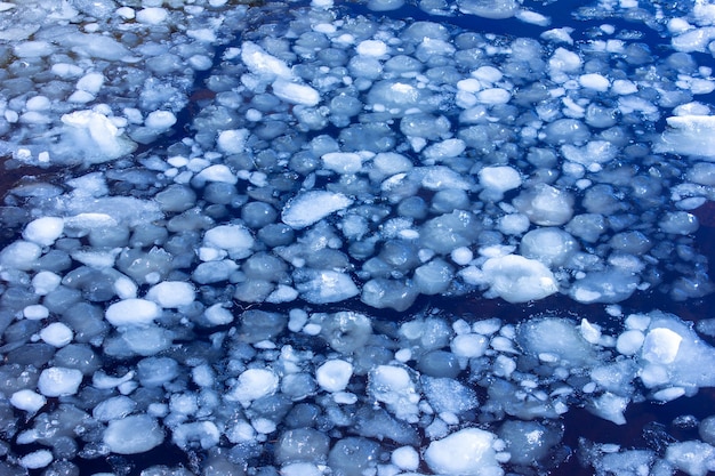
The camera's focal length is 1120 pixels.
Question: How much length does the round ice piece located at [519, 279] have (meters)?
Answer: 0.19m

